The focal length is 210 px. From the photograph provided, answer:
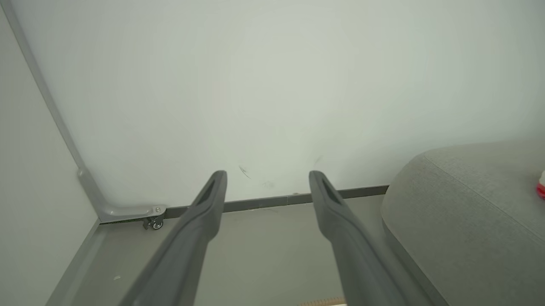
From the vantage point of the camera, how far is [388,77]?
651 mm

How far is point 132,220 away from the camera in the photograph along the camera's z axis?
29.59 inches

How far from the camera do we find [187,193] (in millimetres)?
748

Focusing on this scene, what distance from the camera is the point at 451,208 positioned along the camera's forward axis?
414mm

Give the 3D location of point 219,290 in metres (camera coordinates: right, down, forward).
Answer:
(-0.141, 0.385, 0.553)

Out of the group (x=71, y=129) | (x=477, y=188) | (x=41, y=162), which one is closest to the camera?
(x=477, y=188)

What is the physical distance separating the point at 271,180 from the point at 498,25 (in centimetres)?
90.5

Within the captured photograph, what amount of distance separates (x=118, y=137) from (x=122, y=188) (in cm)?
19.3

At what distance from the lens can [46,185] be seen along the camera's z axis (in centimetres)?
48.9

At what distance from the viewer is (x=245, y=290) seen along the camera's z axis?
55.4cm

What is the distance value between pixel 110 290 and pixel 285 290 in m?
0.480

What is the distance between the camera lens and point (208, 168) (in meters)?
0.714

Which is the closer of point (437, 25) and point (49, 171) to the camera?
point (49, 171)

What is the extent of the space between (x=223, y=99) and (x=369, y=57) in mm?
450

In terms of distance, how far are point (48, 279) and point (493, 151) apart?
1098 mm

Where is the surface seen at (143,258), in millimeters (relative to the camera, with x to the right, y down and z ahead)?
(-398, 341, 630)

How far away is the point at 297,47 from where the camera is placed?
1.882ft

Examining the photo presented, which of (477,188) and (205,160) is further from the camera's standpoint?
(205,160)

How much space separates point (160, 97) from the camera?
1.913 feet

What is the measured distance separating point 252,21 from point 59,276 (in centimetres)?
81.5

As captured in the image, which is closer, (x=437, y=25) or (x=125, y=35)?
(x=125, y=35)

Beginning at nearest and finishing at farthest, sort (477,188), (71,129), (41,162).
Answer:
1. (477,188)
2. (41,162)
3. (71,129)

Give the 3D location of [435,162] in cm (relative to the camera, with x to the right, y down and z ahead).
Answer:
(38.5, 3.5, 48.3)
